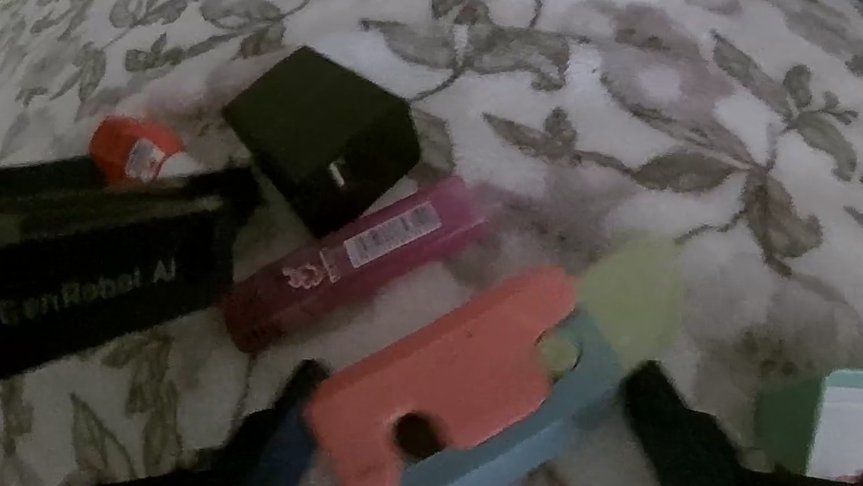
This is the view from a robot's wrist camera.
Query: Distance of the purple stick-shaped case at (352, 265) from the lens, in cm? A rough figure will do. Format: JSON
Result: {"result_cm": 12}
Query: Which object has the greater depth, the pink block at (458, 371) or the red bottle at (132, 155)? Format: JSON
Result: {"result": "red bottle"}
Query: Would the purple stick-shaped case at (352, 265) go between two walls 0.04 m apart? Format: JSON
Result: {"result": true}
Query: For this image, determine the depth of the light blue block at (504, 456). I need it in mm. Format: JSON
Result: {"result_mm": 93}
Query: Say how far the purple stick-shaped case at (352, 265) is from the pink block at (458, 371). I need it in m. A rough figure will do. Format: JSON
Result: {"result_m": 0.04}
